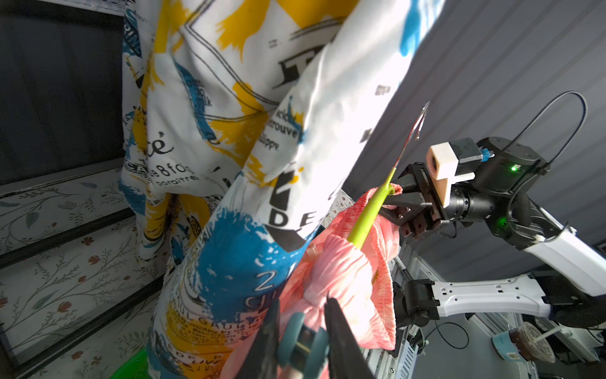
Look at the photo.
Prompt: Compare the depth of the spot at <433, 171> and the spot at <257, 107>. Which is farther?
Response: the spot at <433, 171>

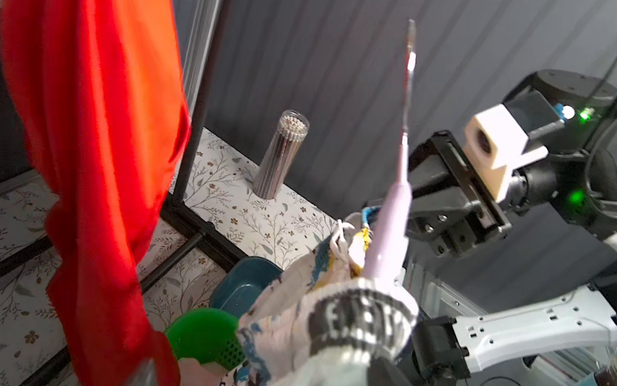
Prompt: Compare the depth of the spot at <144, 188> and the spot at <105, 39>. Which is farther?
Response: the spot at <144, 188>

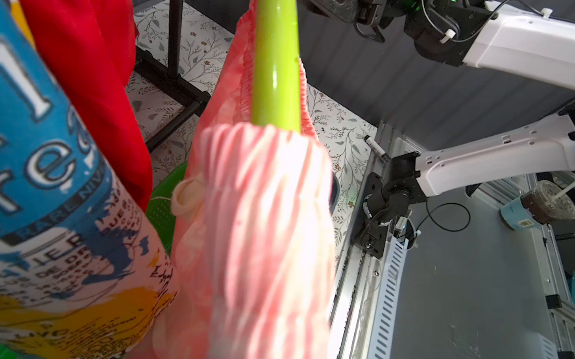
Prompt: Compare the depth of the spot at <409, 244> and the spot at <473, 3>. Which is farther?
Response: the spot at <409, 244>

